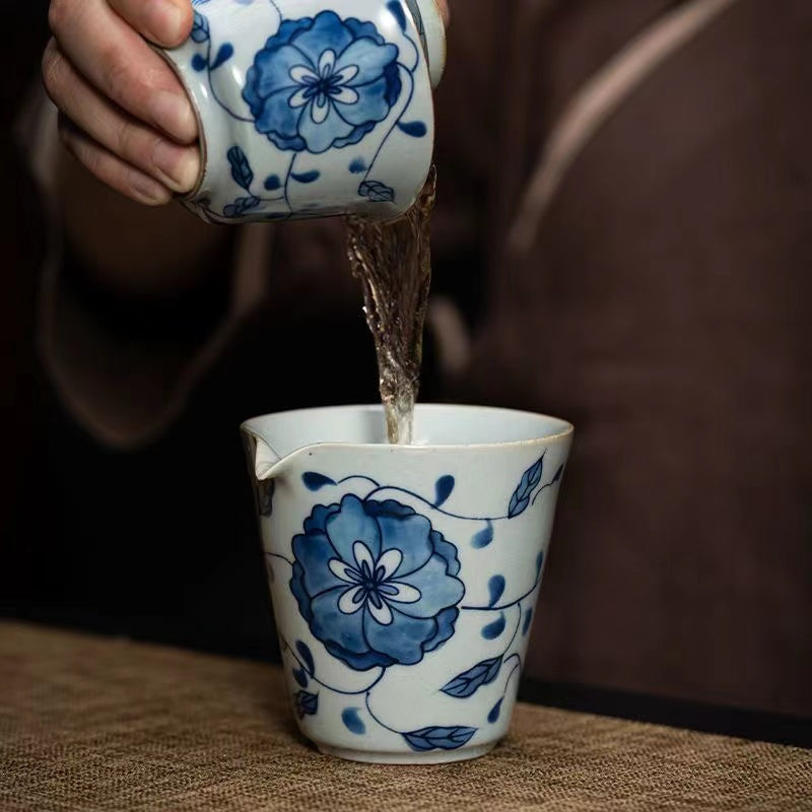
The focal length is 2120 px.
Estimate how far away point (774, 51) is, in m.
0.71
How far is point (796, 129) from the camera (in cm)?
71.3
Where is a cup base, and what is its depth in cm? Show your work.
Position in the image: (409, 756)
Endpoints: (322, 752), (494, 746)
Apparent size = √((494 - 322)² + (752 - 746)²) = 172 px
Physical size ≈ 4.4 cm
Depth = focal length × physical size / apparent size = 2120 × 4.4 / 172 = 54.2 cm
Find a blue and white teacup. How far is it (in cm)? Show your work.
Position in the image: (406, 571)
Endpoints: (397, 760), (421, 404)
Apparent size = √((421 - 397)² + (760 - 404)²) = 357 px
Physical size ≈ 9.0 cm
Depth = focal length × physical size / apparent size = 2120 × 9.0 / 357 = 53.4 cm
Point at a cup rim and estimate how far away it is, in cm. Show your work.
Position in the image: (425, 406)
Endpoints: (243, 421), (571, 427)
Apparent size = √((571 - 243)² + (427 - 421)²) = 328 px
Physical size ≈ 8.6 cm
Depth = focal length × physical size / apparent size = 2120 × 8.6 / 328 = 55.6 cm
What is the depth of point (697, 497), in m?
0.75
